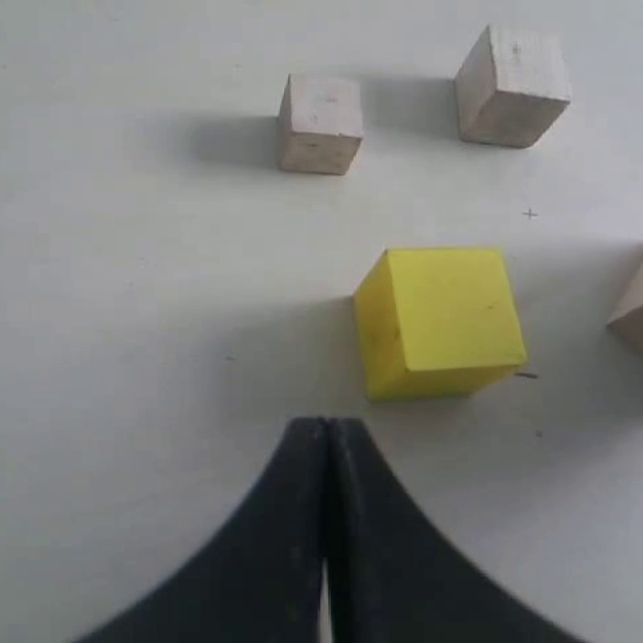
Q1. Is it wrong to say that the yellow cube located at x=440, y=331 sits left of the slightly smaller wood cube located at x=320, y=121 from the camera's point of view?
A1. Yes

Q2. If the small wood cube located at x=513, y=93 were pushed to the left in the image, would it end up nearer the photo's centre?
A2. Yes

Q3. If a robot correctly reported which side of the yellow cube located at x=440, y=331 the slightly smaller wood cube located at x=320, y=121 is on, what did it report, left or right?
A3. Left

Q4. Is a small rightward camera yaw a good way to centre the small wood cube located at x=513, y=93?
A4. Yes

